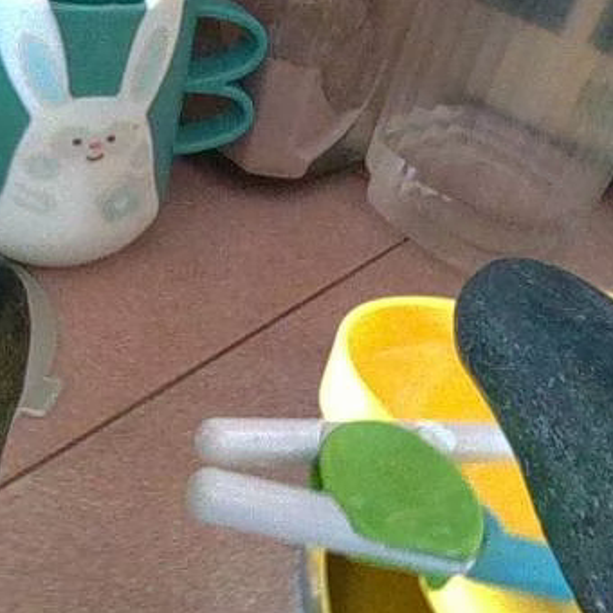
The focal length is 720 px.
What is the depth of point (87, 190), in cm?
21.4
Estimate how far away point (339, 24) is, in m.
0.252
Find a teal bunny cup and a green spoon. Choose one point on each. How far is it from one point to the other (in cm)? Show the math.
Teal bunny cup: pixel (69, 83), depth ≈ 19.1 cm
Green spoon: pixel (393, 487), depth ≈ 11.1 cm
Offset in the image plane ≈ 10.3 cm
Depth offset = 19.1 - 11.1 = 8.0 cm
Total distance = √(offset in the image plane² + depth offset²) = √(10.3² + 8.0²) = 13.0 cm
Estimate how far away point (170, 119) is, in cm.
22.5
